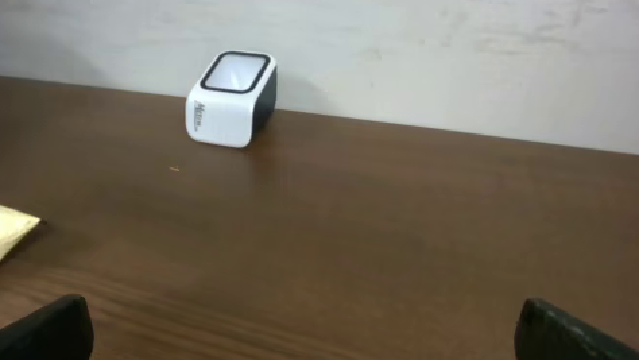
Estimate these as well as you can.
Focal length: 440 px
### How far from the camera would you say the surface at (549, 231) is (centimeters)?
42.4

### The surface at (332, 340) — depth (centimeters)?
30.3

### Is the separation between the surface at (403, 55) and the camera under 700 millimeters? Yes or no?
Yes.

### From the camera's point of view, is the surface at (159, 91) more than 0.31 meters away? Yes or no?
Yes.

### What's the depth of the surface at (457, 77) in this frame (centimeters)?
56.9

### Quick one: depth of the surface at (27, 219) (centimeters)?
35.0

